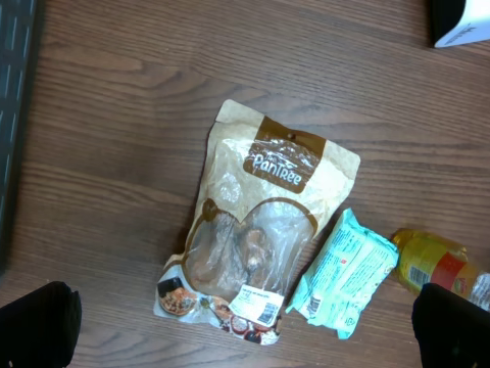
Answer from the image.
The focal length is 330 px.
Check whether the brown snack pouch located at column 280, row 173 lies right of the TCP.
yes
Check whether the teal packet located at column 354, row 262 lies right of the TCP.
yes
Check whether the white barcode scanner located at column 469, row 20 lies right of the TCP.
yes
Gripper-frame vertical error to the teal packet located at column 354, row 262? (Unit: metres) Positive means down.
0.146
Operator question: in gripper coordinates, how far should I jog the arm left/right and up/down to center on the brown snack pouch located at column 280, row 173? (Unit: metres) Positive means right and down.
0.044, 0.063
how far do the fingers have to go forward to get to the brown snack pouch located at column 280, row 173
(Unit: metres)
0.232
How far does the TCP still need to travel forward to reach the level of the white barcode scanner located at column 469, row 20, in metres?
0.258
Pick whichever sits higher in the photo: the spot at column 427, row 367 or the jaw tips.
the jaw tips
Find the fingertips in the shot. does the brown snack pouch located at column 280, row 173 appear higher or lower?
higher
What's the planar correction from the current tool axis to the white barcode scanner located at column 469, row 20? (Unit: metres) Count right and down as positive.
0.209, -0.075
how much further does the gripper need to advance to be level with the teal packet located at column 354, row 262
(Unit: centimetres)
19.7
